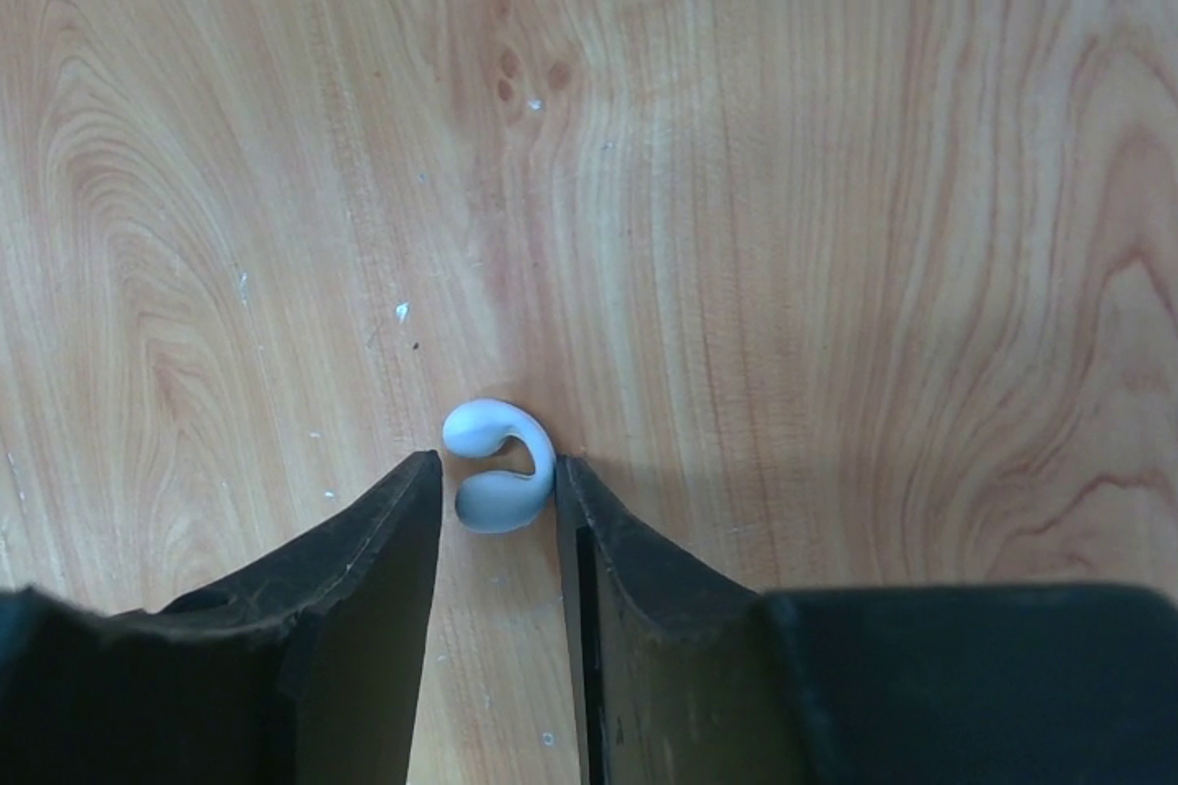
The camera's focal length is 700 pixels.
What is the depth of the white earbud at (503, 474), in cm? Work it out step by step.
Actual size ≈ 2.8 cm
Edge pixels: (490, 400), (514, 528)
Size in the image = √((514 − 490)² + (528 − 400)²) = 130 px
Depth = focal length × actual size / size in the image = 700 × 2.8 / 130 = 15.1 cm
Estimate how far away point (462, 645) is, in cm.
16.4
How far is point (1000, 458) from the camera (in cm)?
13.3
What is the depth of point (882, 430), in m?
0.137
